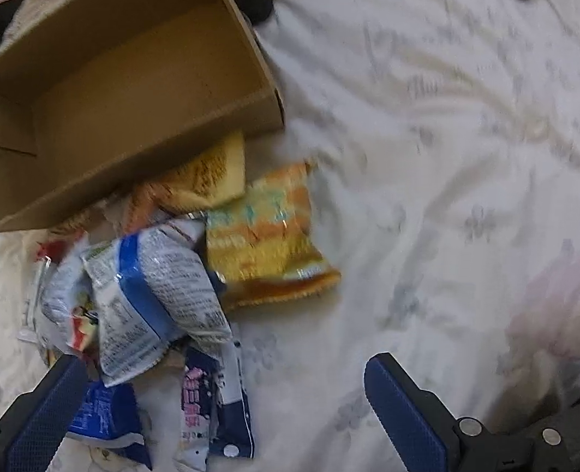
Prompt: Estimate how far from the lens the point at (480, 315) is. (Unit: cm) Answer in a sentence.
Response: The point at (480, 315) sits 18.5 cm from the camera.

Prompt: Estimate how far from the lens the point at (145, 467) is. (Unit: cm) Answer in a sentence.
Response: The point at (145, 467) sits 18.4 cm from the camera.

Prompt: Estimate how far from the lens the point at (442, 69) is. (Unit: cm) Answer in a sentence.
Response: The point at (442, 69) sits 25.3 cm from the camera.

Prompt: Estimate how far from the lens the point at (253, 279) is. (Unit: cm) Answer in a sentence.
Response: The point at (253, 279) sits 19.8 cm from the camera.

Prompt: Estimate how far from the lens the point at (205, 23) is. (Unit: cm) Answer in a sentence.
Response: The point at (205, 23) sits 29.6 cm from the camera.

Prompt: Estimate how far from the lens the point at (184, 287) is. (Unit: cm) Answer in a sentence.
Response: The point at (184, 287) sits 18.3 cm from the camera.

